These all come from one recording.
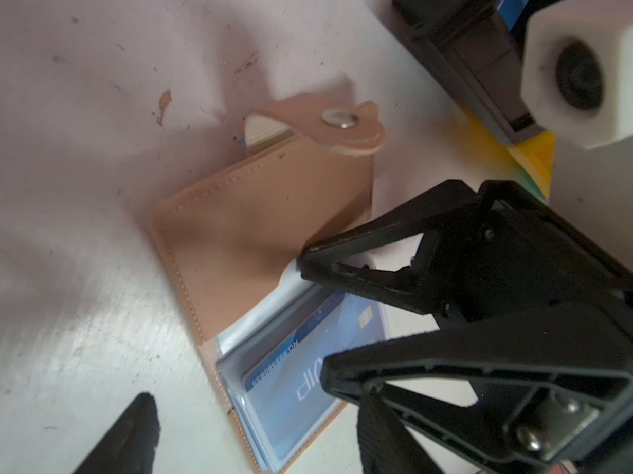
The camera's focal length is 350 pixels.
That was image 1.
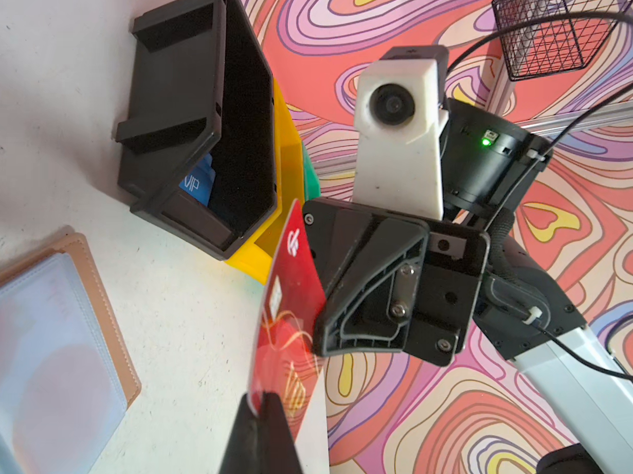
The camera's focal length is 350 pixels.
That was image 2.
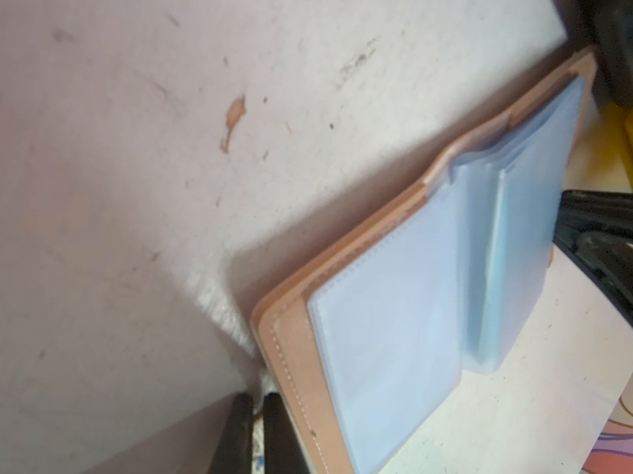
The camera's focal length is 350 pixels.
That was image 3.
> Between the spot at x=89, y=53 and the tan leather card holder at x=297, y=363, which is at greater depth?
the tan leather card holder at x=297, y=363
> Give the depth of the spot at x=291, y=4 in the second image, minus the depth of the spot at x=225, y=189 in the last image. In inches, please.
19.4 in
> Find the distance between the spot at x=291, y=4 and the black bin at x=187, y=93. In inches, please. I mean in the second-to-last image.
17.8 in
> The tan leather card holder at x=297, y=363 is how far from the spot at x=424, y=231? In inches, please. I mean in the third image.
1.9 in
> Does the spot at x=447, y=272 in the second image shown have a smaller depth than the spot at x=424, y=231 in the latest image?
no
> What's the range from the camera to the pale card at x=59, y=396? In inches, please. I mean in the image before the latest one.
5.7 in
